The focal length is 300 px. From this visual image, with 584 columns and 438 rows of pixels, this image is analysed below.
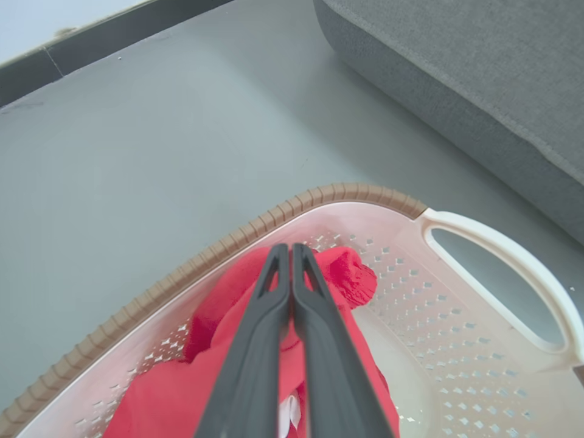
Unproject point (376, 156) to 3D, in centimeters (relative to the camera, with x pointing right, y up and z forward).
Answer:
(12.5, 9.3, 43.8)

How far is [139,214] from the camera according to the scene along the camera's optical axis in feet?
1.256

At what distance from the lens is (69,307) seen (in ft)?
1.082

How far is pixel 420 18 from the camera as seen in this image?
0.288m

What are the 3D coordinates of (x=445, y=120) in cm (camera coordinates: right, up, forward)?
(18.3, 11.7, 34.8)

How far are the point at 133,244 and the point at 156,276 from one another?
0.053 meters

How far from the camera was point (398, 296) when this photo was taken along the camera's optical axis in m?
0.252

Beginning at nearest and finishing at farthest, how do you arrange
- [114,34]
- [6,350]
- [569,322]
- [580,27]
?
[569,322] < [580,27] < [6,350] < [114,34]

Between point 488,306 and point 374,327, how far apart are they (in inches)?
5.30

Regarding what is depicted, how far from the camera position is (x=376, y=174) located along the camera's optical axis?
16.73 inches

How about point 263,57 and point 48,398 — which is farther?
point 263,57

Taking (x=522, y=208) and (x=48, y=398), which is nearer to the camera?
(x=48, y=398)

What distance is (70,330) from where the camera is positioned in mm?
319

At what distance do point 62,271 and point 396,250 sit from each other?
37.8 centimetres

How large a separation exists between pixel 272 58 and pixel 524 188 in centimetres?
42.8

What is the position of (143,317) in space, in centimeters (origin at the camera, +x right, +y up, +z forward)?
(-8.9, -5.9, 17.5)

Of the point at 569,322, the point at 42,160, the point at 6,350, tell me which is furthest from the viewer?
the point at 42,160

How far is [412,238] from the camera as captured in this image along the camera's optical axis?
0.203 meters

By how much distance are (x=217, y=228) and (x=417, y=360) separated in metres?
0.269

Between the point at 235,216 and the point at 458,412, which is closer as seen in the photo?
the point at 458,412

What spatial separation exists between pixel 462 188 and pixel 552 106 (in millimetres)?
183

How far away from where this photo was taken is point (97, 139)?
16.84 inches

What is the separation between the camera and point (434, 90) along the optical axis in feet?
1.065
